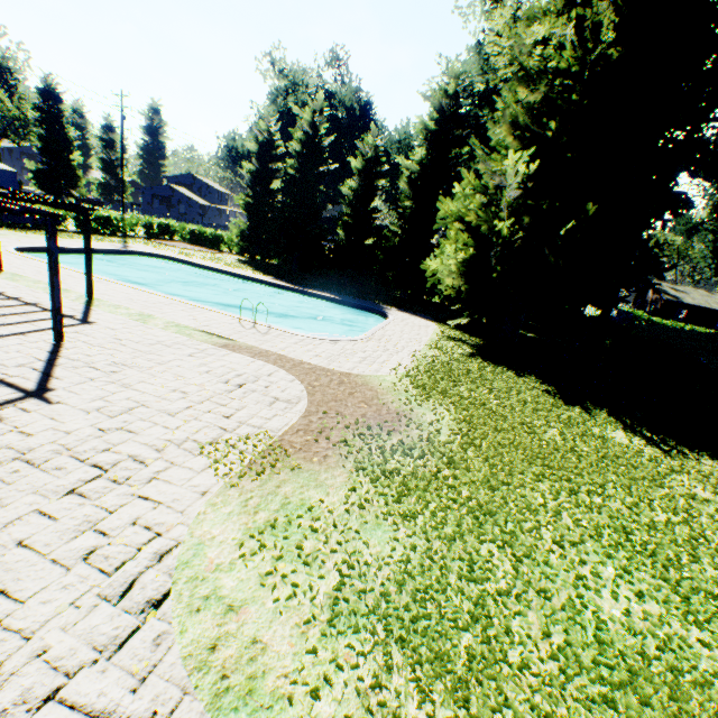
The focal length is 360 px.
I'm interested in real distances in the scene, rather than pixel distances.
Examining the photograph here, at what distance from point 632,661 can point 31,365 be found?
11564 mm

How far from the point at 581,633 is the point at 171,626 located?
4.74 meters

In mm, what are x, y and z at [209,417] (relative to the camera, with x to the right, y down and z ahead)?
(-3052, 1200, 7316)

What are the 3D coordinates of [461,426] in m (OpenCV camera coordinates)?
(2.64, 1.74, 9.23)

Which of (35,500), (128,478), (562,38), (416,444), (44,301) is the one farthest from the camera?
(562,38)

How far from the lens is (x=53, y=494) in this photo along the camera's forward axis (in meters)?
4.82

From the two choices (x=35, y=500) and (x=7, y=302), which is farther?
(x=7, y=302)

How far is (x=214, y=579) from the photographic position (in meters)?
4.15

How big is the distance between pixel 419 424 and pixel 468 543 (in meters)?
3.57

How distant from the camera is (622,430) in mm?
11117

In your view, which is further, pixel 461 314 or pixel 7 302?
pixel 461 314

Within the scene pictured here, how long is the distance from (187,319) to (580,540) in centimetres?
1315

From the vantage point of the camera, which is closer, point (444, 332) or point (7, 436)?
point (7, 436)

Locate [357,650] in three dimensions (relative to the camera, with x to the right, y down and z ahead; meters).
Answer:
(-0.02, 3.03, 3.74)

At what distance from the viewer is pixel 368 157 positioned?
92.1ft

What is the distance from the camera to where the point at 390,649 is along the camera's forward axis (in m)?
3.78

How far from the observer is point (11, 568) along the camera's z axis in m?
3.83

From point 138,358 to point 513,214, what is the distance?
16.0 meters

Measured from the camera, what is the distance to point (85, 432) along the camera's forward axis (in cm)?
614

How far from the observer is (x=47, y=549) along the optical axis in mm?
4102

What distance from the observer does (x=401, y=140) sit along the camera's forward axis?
128ft

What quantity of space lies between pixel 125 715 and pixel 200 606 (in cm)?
97

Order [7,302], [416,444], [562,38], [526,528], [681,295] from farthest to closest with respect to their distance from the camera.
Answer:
1. [681,295]
2. [562,38]
3. [7,302]
4. [416,444]
5. [526,528]
